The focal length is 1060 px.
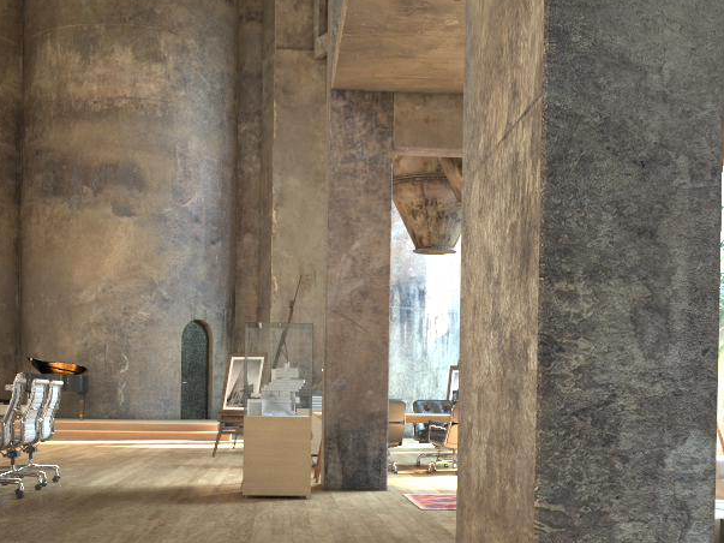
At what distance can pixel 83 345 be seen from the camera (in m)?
23.2

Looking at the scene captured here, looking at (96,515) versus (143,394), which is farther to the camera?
(143,394)

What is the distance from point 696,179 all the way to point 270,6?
24176mm

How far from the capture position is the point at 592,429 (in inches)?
98.7

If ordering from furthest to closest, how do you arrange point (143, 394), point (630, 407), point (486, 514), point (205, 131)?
point (205, 131) → point (143, 394) → point (486, 514) → point (630, 407)

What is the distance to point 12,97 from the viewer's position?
82.7 ft

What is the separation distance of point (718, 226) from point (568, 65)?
53cm

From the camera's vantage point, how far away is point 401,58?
9508 millimetres

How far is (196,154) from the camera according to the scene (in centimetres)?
2444

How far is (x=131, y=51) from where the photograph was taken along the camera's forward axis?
24015mm

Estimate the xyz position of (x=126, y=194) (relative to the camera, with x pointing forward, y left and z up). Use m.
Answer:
(23.63, 5.17, 1.67)

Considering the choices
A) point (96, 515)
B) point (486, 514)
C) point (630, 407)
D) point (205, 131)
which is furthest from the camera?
point (205, 131)

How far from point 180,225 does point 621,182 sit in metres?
22.0

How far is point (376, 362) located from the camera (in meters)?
10.2

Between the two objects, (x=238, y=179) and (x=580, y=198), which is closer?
(x=580, y=198)

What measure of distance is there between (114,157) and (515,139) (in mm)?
21717

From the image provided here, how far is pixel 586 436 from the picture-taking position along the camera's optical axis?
2.50 metres

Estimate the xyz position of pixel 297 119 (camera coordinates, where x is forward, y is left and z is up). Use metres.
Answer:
(17.51, 1.05, 2.41)

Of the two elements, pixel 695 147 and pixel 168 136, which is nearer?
pixel 695 147

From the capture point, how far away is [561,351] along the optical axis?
8.28 feet

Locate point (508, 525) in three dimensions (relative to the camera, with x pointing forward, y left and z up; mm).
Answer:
(2751, -391, -674)

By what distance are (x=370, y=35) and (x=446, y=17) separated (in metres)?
0.72

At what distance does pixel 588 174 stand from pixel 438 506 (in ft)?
20.9
